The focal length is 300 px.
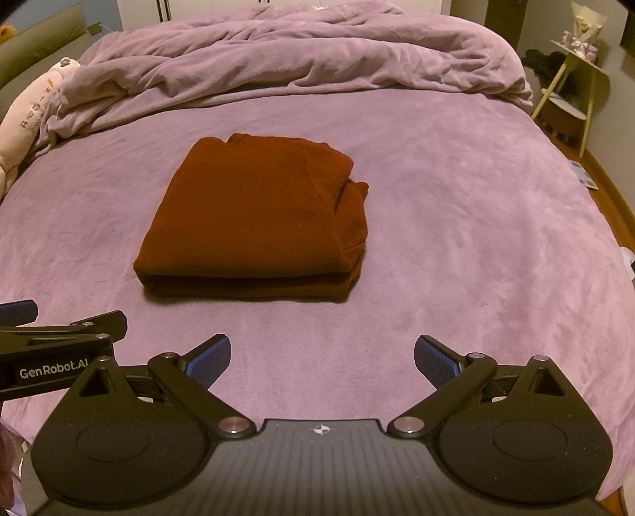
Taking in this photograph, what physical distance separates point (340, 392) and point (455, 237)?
210 millimetres

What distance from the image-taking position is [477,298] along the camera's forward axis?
0.866ft

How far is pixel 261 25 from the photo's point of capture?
0.648m

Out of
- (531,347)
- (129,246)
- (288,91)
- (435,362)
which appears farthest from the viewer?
(288,91)

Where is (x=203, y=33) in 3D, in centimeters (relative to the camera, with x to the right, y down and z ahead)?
(-33.2, -65.9, 58.4)

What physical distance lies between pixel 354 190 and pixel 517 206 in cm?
23.6

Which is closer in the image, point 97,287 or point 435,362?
point 435,362

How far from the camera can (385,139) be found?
42.7cm

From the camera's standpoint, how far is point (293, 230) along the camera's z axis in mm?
262

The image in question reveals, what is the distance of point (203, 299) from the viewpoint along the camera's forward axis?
0.887 feet

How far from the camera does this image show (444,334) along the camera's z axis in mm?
245

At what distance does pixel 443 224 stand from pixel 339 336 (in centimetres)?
18.3

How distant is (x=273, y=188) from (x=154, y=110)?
502 millimetres

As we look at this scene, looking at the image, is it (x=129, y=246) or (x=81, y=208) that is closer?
(x=129, y=246)

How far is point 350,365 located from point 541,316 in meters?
0.204

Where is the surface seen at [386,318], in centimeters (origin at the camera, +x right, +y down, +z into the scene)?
(5.8, 4.4, 25.8)

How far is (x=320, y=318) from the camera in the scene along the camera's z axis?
26.0 centimetres

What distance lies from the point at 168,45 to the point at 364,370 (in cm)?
86.0

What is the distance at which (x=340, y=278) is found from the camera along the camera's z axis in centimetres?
26.2

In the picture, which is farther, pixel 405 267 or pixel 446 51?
pixel 446 51

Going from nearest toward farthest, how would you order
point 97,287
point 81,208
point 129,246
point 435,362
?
point 435,362, point 97,287, point 129,246, point 81,208

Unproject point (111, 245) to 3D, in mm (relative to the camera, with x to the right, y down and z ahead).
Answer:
(-277, -30, 318)

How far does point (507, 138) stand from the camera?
44.0 cm
